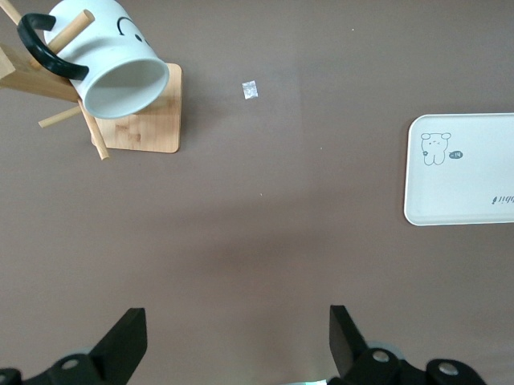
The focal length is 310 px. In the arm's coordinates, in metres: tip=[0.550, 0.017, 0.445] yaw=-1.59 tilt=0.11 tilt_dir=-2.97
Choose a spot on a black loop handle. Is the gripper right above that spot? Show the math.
Black loop handle: pixel (33, 22)
Where the gripper would land: (249, 182)
Offset right in the image ≈ -0.167 m
Offset up in the image ≈ 0.186 m
Image right, in the arm's axes = (cos(yaw), sin(yaw)) = (cos(-1.59), sin(-1.59)) = (-0.019, -1.000)
Image up, in the arm's axes = (-sin(yaw), cos(yaw)) = (1.000, -0.019)
Move = offset right * image right + offset up * image up = -0.167 * (-0.019, -1.000) + 0.186 * (1.000, -0.019) = (0.189, 0.163) m
New position = tip + move = (0.550, 0.017) + (0.189, 0.163) = (0.739, 0.180) m
Distance to move = sqrt(0.189^2 + 0.163^2) = 0.250 m
Lined up (within 0.02 m)? 0.250 >= 0.02, so no
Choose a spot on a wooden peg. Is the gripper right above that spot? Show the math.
Wooden peg: pixel (84, 19)
Where the gripper would land: (249, 182)
Offset right in the image ≈ -0.119 m
Offset up in the image ≈ 0.183 m
Image right, in the arm's axes = (cos(yaw), sin(yaw)) = (cos(-1.59), sin(-1.59)) = (-0.019, -1.000)
Image up, in the arm's axes = (-sin(yaw), cos(yaw)) = (1.000, -0.019)
Move = offset right * image right + offset up * image up = -0.119 * (-0.019, -1.000) + 0.183 * (1.000, -0.019) = (0.185, 0.116) m
New position = tip + move = (0.550, 0.017) + (0.185, 0.116) = (0.735, 0.133) m
Distance to move = sqrt(0.185^2 + 0.116^2) = 0.218 m
Lined up (within 0.02 m)? 0.218 >= 0.02, so no
